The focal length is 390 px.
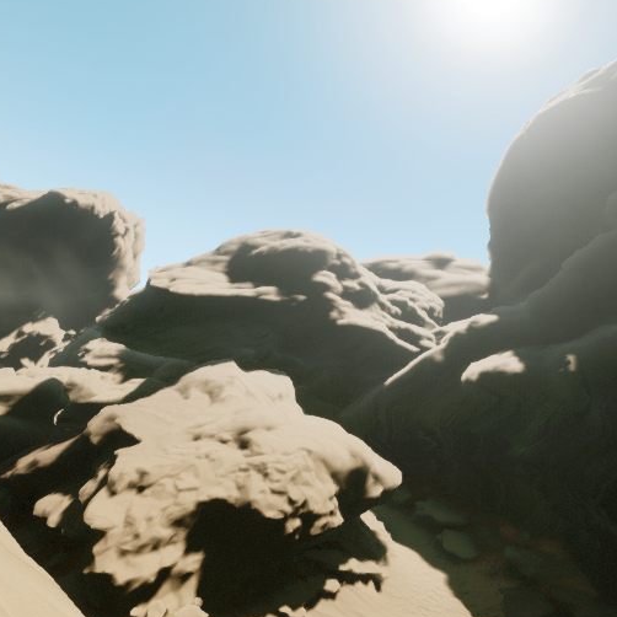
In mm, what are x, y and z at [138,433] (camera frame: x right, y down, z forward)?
(-8815, 6528, 20644)

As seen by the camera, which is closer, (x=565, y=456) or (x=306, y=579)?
(x=306, y=579)

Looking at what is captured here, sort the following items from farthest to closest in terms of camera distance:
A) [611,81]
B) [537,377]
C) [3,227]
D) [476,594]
1. [3,227]
2. [611,81]
3. [537,377]
4. [476,594]

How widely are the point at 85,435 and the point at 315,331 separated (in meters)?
23.9

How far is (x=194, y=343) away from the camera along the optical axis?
40.3m

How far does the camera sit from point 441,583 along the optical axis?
21.5 m

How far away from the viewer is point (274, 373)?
33.7 m

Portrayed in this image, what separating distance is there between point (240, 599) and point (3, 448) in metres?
24.6

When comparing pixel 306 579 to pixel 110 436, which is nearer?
pixel 306 579

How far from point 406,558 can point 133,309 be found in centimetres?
2839

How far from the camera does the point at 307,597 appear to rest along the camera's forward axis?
16502mm

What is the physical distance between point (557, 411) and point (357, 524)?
14809 mm

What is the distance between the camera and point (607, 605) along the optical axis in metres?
18.0

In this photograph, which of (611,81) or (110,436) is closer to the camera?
(110,436)

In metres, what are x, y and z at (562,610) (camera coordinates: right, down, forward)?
(12.52, 14.91, 18.57)

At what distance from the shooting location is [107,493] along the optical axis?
55.1ft

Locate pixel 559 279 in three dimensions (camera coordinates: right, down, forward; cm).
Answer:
(2312, -259, 3533)

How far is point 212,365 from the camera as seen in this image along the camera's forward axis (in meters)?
30.3

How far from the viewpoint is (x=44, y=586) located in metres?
5.80

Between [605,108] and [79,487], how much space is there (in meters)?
64.6

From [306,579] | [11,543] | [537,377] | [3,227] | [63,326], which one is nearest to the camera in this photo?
[11,543]

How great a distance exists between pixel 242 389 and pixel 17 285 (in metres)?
46.2

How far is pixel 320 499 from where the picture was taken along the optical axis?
19.0m
